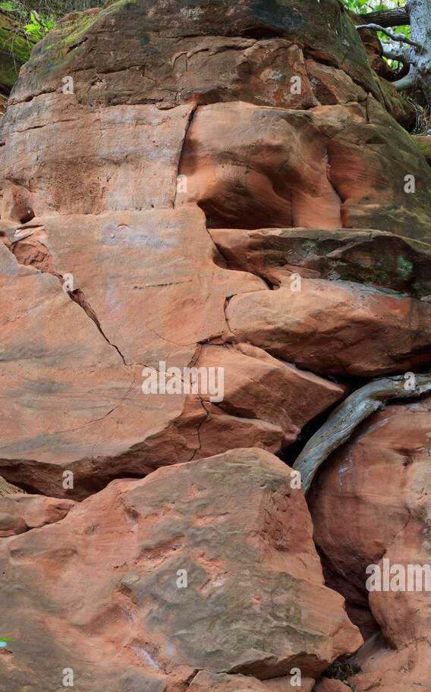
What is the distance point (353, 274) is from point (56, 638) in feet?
12.1

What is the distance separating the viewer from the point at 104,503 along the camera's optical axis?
6592mm

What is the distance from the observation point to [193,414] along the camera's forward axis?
6.85 m

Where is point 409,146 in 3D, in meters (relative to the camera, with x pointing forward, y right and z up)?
(9.03, 1.83, 1.89)

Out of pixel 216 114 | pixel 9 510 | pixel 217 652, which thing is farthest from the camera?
pixel 216 114

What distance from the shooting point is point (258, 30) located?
28.3 feet

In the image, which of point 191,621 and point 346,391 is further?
point 346,391

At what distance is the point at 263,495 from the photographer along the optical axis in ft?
20.6

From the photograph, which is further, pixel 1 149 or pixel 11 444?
pixel 1 149

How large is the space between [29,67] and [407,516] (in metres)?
5.44

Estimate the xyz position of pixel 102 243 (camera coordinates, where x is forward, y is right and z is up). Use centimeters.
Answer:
(768, -93, 84)

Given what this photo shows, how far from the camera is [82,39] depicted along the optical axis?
8.73 meters

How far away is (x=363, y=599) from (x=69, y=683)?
2.46m

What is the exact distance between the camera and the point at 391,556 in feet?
22.3

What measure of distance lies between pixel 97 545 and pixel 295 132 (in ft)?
13.1

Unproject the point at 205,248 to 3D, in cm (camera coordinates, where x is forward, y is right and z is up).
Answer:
(755, -8, 78)

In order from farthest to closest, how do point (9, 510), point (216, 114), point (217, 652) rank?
point (216, 114)
point (9, 510)
point (217, 652)

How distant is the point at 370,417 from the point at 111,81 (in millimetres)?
3803

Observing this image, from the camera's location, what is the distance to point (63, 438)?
22.8 ft

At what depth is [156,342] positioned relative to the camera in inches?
283

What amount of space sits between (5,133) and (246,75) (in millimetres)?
2259

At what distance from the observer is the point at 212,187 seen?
7874 mm

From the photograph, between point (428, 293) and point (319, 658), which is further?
point (428, 293)
